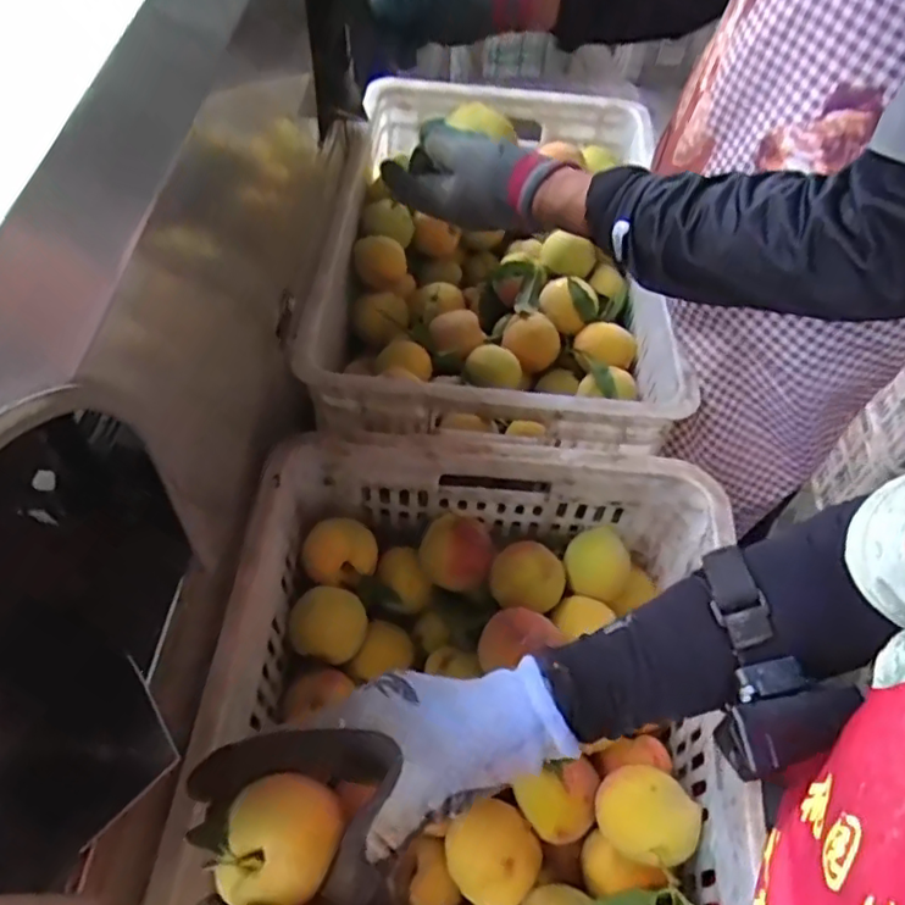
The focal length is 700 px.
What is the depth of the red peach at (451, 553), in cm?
59.9
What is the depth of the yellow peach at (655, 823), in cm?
48.2
